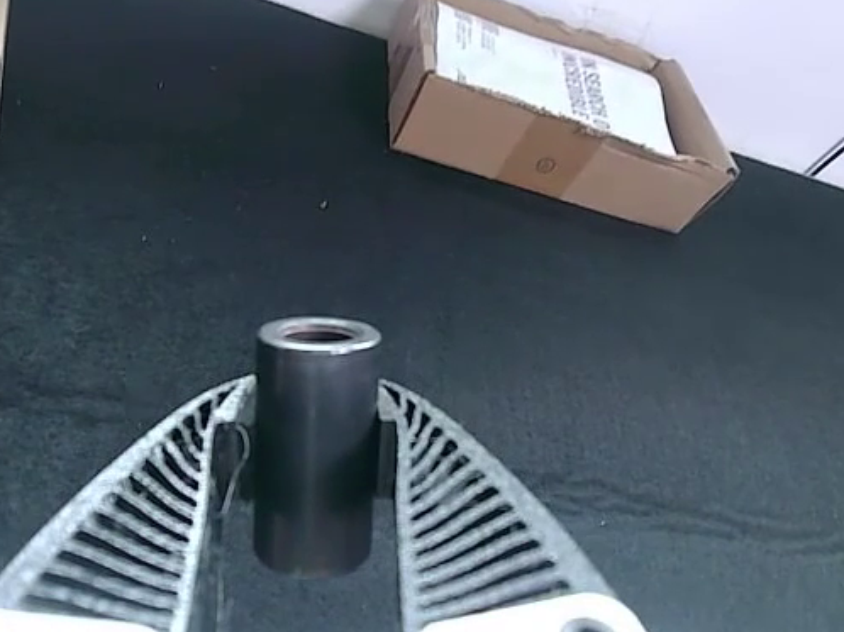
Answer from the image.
Width across the upright dark metal sleeve, please. Answer in millimetres. approximately 20 mm
Can you estimate how long the upright dark metal sleeve is (millimetres)? approximately 41 mm
